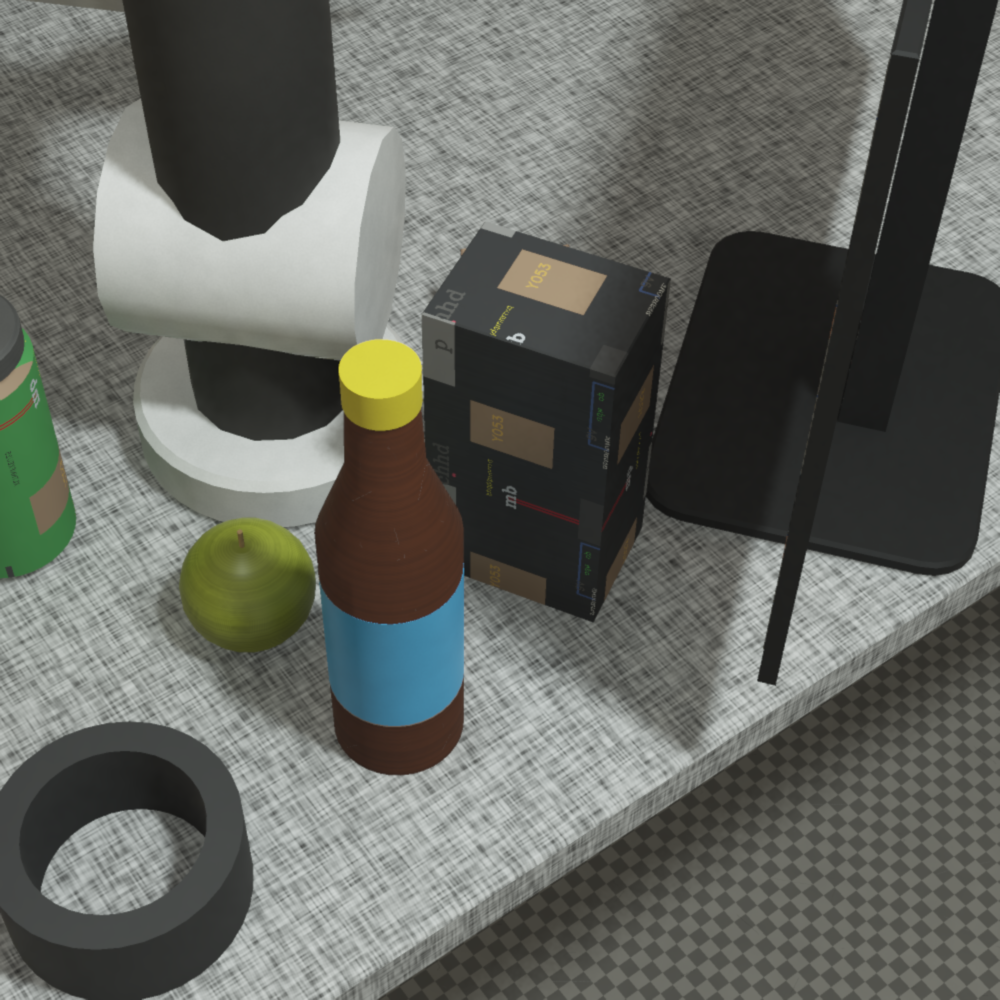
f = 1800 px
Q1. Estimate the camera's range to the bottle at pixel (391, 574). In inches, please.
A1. 27.7

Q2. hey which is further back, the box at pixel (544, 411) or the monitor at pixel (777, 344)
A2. monitor

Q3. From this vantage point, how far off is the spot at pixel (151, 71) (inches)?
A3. 28.9

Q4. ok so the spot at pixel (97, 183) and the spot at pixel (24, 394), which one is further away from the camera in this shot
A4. spot at pixel (97, 183)

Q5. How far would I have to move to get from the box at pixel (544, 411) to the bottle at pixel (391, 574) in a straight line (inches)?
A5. 4.5

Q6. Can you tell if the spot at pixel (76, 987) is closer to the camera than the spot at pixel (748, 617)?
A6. yes

